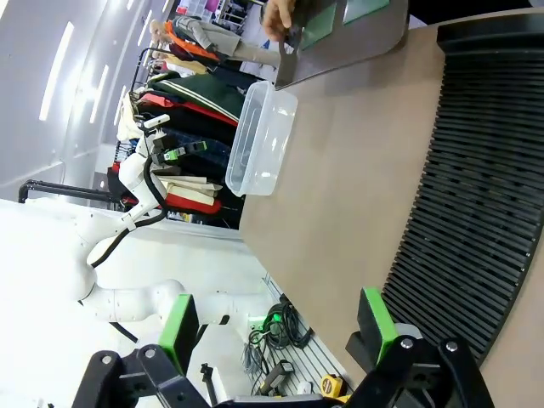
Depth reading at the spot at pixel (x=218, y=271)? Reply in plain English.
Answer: It's 212 centimetres away.
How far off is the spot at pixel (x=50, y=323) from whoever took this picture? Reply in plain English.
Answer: Depth: 172 centimetres.
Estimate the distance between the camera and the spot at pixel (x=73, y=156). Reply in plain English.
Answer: Its depth is about 410 centimetres.
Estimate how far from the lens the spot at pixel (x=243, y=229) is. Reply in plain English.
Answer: Roughly 106 centimetres from the viewpoint.
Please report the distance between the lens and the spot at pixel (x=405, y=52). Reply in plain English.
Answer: I'd say 45 centimetres.
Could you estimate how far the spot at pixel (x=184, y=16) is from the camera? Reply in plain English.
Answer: Estimated at 273 centimetres.
